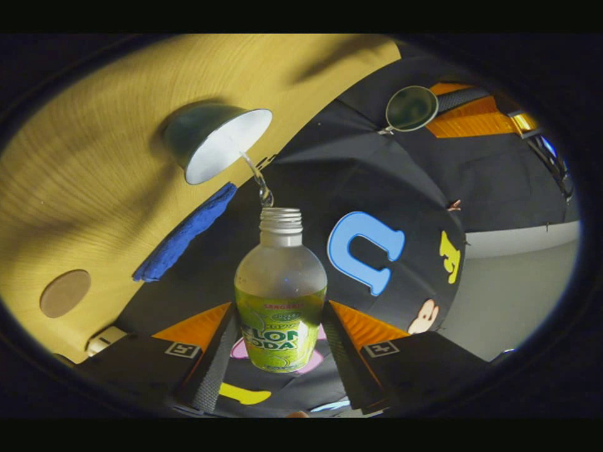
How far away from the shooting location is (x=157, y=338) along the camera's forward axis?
6.1 centimetres

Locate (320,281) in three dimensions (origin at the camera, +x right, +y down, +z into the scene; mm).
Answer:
(12, 38, 115)

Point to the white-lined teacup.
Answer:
(219, 142)

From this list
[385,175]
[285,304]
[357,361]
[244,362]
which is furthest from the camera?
[385,175]

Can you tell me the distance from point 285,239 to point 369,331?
77 millimetres

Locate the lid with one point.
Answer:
(411,108)

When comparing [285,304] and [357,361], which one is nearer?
[357,361]

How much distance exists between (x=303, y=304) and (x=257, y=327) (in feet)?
0.113

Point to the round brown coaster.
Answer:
(65, 292)

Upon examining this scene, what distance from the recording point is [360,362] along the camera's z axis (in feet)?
0.207

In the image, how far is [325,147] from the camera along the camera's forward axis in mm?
579

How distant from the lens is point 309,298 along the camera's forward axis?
10.7cm

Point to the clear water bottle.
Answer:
(281,282)

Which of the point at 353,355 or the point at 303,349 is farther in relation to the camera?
the point at 303,349

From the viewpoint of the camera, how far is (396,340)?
73 mm

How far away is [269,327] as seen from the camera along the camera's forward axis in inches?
4.09

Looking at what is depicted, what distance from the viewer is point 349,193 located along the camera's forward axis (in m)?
0.601

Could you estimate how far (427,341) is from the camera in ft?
0.217

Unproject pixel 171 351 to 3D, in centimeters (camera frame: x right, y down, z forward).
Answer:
(-5.4, 6.1, 5.5)

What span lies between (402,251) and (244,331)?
24.88 inches

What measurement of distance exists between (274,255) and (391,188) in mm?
579
